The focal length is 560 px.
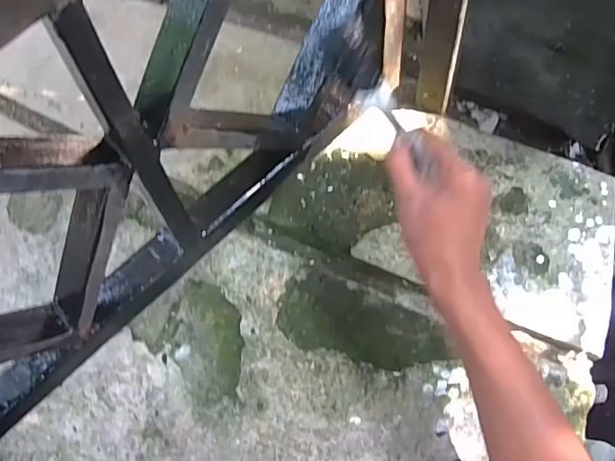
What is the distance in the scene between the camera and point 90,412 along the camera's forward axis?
64.4 cm

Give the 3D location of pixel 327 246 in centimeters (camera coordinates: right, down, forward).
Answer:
(2.2, 1.9, 64.0)

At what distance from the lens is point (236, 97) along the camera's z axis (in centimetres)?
71.1

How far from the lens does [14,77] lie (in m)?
0.80

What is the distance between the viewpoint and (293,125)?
1.714ft

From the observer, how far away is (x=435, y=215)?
41.4 centimetres

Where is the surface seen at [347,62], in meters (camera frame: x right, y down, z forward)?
(0.037, -0.152, 0.483)

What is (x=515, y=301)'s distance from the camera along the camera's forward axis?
0.58m

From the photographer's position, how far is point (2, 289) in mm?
711

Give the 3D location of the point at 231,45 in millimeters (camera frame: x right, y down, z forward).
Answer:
(-106, -256, 734)

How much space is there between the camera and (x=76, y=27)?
0.27 meters

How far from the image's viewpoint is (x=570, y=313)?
565mm
